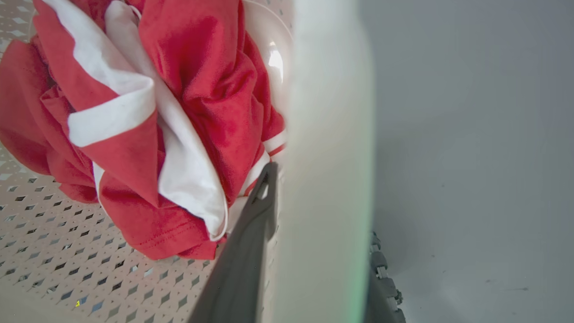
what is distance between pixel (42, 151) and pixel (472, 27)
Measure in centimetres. Pixel (42, 151) and pixel (472, 27) sit about 50.7 cm from each other.
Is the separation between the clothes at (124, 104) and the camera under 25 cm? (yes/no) Yes.
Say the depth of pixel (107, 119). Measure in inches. In camera coordinates, pixel (107, 119) has a depth of 5.1 in.
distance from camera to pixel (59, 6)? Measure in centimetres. The estimated depth of pixel (59, 6) from the camera is 12.4 cm.
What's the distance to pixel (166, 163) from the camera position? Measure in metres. The range from the camera to pixel (166, 163) is 0.154 m.
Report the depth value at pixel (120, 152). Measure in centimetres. The depth of pixel (120, 152) is 13.7 cm.
